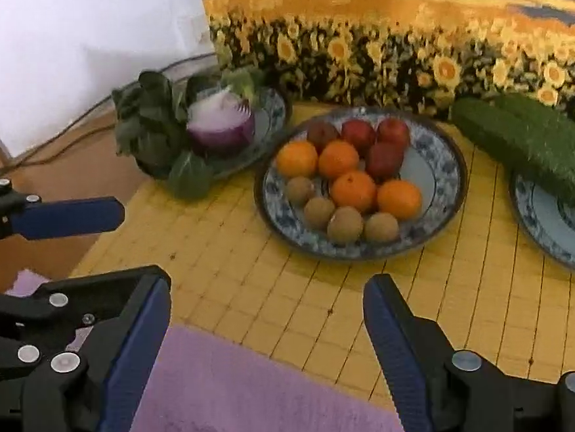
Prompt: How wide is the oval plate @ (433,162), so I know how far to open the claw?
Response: 17.5 cm

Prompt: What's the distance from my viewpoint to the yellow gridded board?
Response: 23.3 cm

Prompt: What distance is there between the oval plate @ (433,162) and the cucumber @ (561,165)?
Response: 11.5 cm

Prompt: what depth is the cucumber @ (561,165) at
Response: 23.6 cm

